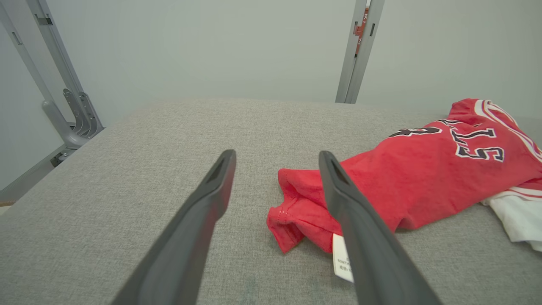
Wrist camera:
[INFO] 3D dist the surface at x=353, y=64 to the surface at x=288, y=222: 0.65 metres
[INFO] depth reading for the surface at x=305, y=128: 0.33 metres
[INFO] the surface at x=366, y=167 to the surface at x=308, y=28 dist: 0.56 metres
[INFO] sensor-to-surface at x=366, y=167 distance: 0.20 metres
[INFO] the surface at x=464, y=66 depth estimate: 0.64 metres
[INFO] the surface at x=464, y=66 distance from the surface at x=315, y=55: 0.49 metres
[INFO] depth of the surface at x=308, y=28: 0.62 metres
